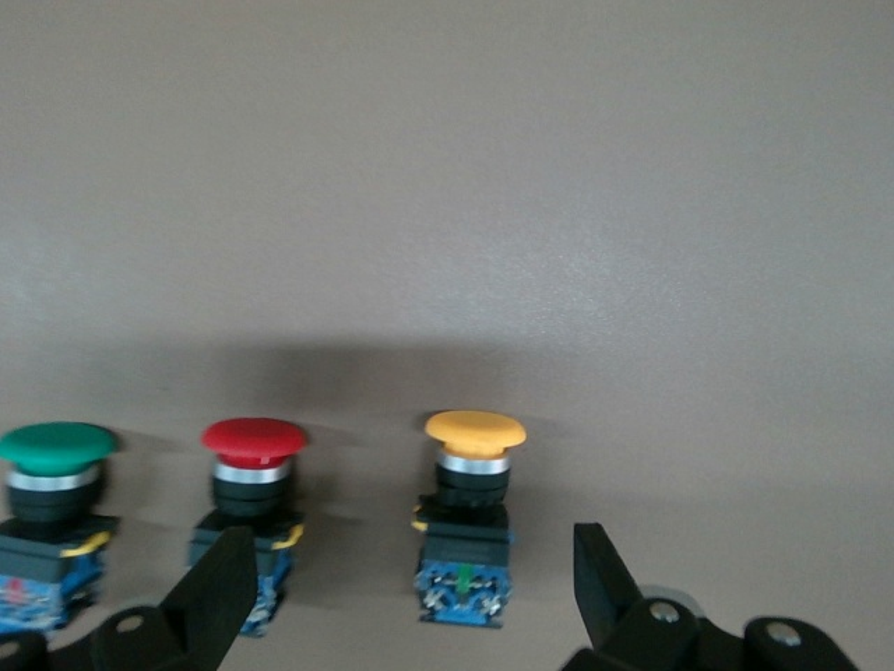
Along the viewing direction, how far away is the yellow button seen at column 474, row 519? Tell me briefly.
Estimated at 21.0 cm.
is the yellow button seen at column 474, row 519 more right than the gripper fingers
Reply YES or NO.
YES
What's the z-distance of the green-capped button seen at column 52, row 520 from the camera? Tell me briefly.
The green-capped button seen at column 52, row 520 sits about 21.4 cm away.
What about the red-capped button seen at column 253, row 515, within 10 cm of the jaw tips? Reply YES or NO.
YES
How far sideways must you move the gripper to be aligned with the green-capped button seen at column 52, row 520? Tell me briefly.
Close to 14.8 cm to the left.
